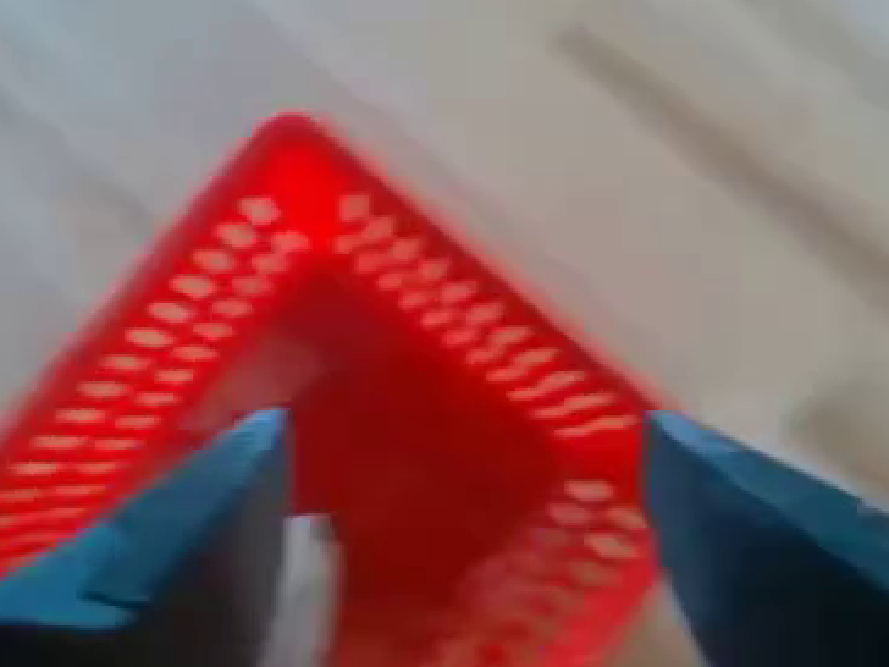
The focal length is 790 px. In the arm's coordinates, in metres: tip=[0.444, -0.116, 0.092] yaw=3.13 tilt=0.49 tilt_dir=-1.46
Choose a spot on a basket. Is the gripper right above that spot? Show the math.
Basket: pixel (413, 353)
Where the gripper would land: (460, 424)
Offset right in the image ≈ -0.012 m
Offset up in the image ≈ 0.019 m
Image right, in the arm's axes = (cos(yaw), sin(yaw)) = (cos(3.13), sin(3.13)) = (-1.000, 0.012)
Image up, in the arm's axes = (-sin(yaw), cos(yaw)) = (-0.012, -1.000)
Move = offset right × image right + offset up × image up = -0.012 × (-1.000, 0.012) + 0.019 × (-0.012, -1.000) = (0.012, -0.019) m
Goal = tip + move = (0.444, -0.116) + (0.012, -0.019) = (0.456, -0.135) m
Distance to move = √(0.012² + (-0.019)²) = 0.022 m
Lined up (within 0.02 m)? 0.022 ≥ 0.02, so no
